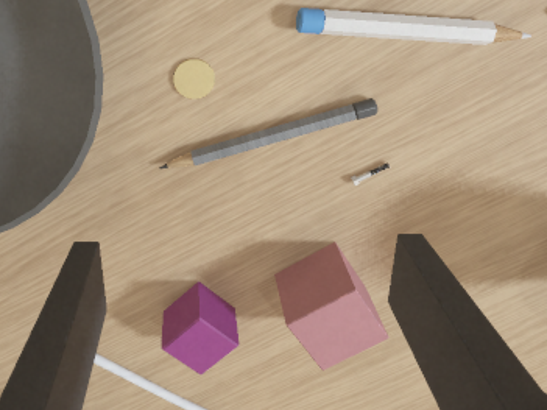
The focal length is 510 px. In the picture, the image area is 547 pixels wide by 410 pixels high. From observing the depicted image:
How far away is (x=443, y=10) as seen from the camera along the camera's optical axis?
0.23 metres

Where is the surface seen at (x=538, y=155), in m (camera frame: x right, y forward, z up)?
(0.134, 0.275, 0.028)

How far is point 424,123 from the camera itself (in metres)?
0.26

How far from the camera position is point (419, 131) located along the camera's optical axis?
25.8cm

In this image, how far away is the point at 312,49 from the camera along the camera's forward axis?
0.23m

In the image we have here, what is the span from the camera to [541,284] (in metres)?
0.32

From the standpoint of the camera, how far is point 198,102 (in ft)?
0.76

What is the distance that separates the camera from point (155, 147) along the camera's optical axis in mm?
241

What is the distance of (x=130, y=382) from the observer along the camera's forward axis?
0.32 m

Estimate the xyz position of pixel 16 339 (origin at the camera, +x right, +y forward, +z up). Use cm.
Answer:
(-14.7, 29.1, -7.5)
